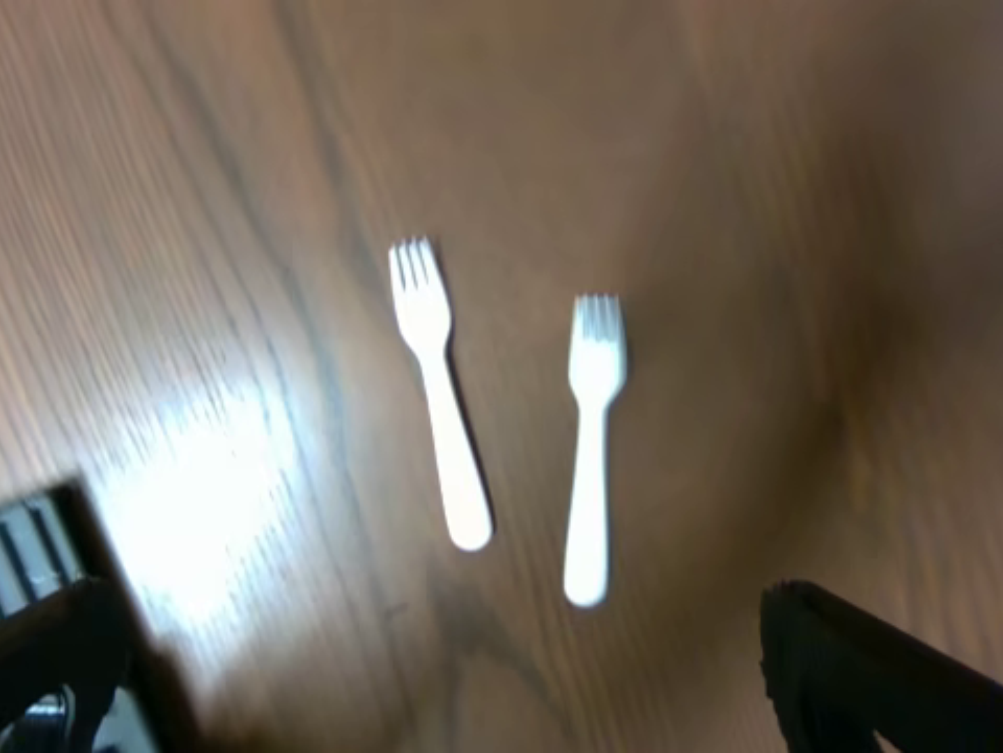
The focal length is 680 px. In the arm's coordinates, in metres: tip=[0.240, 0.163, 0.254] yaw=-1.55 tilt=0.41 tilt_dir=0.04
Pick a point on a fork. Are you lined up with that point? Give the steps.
Fork: pixel (414, 275)
Spot straight below the gripper: (431, 418)
Error right in the image ≈ -0.009 m
Error up in the image ≈ 0.075 m
Image right, in the arm's axes = (cos(yaw), sin(yaw)) = (cos(-1.55), sin(-1.55)) = (0.021, -1.000)
Image up, in the arm's axes = (-sin(yaw), cos(yaw)) = (1.000, 0.021)
Move = error right × image right + error up × image up = -0.009 × (0.021, -1.000) + 0.075 × (1.000, 0.021) = (0.075, 0.011) m
Goal = tip + move = (0.240, 0.163) + (0.075, 0.011) = (0.315, 0.174) m
Distance to move = √(0.075² + 0.011²) = 0.076 m
Lined up (within 0.02 m)? 0.076 ≥ 0.02, so no
